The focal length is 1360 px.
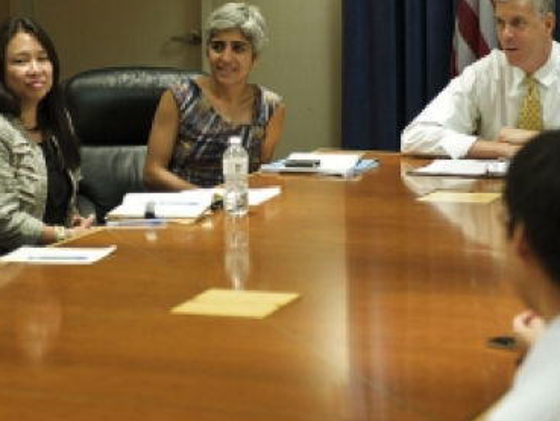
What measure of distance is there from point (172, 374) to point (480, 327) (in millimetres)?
643

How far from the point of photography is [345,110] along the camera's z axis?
669 centimetres

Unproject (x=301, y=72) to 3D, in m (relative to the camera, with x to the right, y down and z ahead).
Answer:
(0.11, -0.70, 6.92)

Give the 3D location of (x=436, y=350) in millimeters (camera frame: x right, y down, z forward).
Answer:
(270, 241, 2371)

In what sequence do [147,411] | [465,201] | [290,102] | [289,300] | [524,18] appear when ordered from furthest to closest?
[290,102] → [524,18] → [465,201] → [289,300] → [147,411]

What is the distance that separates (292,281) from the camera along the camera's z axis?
2.93 meters

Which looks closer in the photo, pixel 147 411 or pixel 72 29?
pixel 147 411

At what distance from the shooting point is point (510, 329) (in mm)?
2520

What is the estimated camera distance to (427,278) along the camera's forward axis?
297cm

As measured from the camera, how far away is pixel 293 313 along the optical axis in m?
2.63

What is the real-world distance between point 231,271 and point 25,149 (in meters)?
1.30

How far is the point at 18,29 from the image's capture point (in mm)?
4252

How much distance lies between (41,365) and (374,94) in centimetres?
452

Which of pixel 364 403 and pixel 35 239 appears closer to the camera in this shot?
pixel 364 403

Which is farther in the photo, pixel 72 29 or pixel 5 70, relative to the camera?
pixel 72 29

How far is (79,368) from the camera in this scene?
224cm

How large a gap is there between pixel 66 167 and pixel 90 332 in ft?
6.32

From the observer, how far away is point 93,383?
2.15 metres

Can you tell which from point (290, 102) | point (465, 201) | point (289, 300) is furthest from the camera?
point (290, 102)

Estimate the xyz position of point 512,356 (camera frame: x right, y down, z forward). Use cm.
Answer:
(39, 25, 234)

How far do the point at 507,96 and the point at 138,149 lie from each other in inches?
54.6

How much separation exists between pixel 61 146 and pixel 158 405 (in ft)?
7.86

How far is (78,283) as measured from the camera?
115 inches
